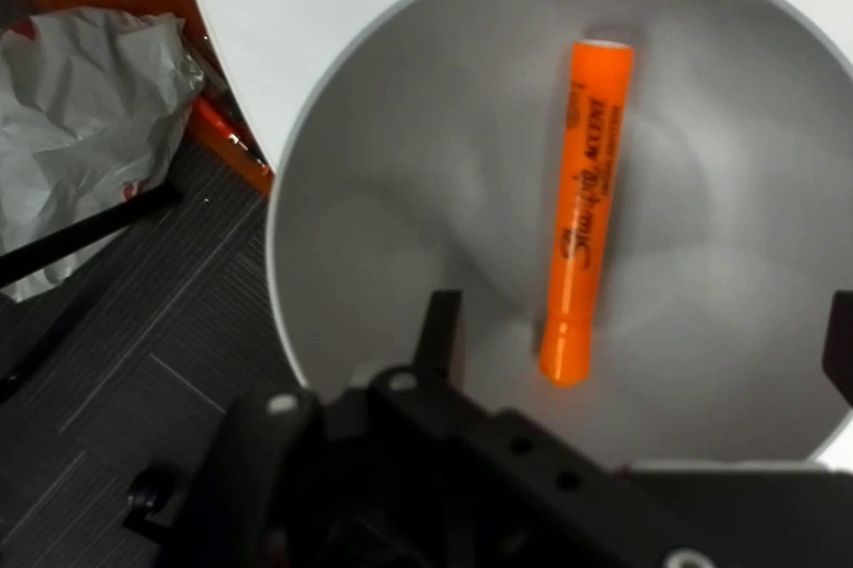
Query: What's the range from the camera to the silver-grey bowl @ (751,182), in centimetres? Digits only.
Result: 22
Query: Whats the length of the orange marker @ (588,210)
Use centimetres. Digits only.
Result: 12
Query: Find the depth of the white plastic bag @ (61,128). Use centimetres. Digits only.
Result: 75
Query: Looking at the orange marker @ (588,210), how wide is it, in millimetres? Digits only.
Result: 17
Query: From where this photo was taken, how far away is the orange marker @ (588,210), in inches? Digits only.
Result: 8
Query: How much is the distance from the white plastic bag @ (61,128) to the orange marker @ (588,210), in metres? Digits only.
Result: 0.77
